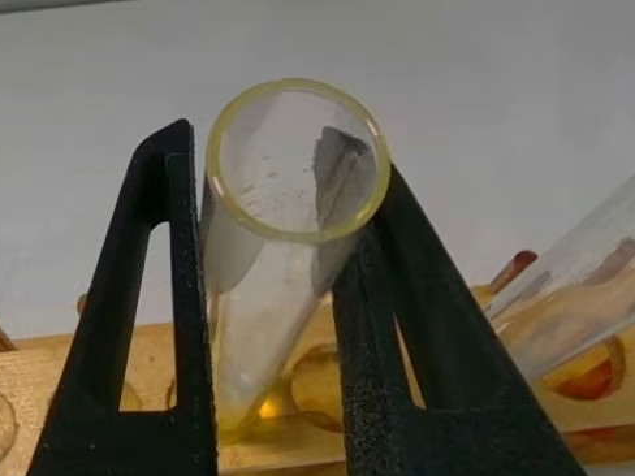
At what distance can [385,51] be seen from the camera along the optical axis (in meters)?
0.370

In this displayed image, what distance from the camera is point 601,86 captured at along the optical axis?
1.225 feet

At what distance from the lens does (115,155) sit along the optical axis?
33.5cm

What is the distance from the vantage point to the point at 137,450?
0.078 m

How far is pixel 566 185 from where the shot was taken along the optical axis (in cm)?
35.0

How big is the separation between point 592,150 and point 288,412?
0.208 metres

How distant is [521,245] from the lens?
13.21 inches

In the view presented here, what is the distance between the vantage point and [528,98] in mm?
367

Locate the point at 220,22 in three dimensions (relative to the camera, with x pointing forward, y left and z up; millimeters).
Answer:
(370, 44, 97)

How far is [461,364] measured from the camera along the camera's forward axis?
0.300 ft

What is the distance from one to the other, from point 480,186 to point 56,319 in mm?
173

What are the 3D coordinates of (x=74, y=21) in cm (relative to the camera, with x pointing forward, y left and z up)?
(36.3, 11.0, 9.8)

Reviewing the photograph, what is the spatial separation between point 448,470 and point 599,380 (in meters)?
0.157

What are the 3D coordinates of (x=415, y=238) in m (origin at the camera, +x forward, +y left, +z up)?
(0.107, -0.012, 0.000)

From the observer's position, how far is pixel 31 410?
0.202m
